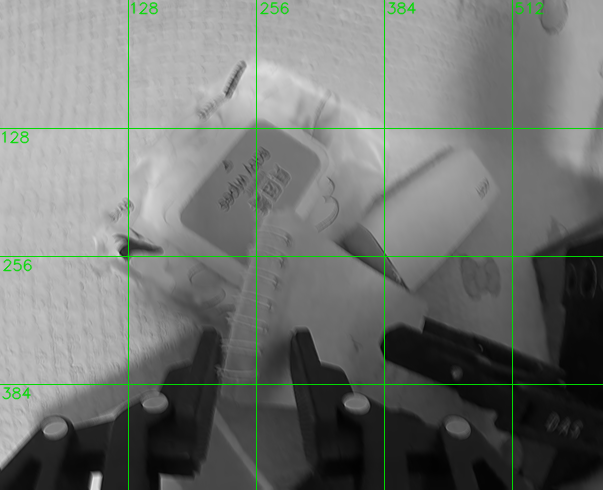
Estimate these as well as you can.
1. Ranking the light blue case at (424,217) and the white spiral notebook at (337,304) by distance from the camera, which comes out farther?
the light blue case
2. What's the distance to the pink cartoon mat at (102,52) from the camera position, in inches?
6.4 inches
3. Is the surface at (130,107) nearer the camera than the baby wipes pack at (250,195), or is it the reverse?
the baby wipes pack at (250,195)
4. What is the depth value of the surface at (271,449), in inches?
6.1 inches
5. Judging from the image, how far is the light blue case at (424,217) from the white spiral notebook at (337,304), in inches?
4.2 inches
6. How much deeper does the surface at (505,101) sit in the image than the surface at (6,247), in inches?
6.2 inches
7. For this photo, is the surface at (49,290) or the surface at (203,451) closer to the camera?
the surface at (203,451)
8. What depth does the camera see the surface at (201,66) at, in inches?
7.5 inches
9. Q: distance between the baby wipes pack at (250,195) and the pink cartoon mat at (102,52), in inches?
5.6 inches
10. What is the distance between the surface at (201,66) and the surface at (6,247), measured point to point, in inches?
6.5 inches
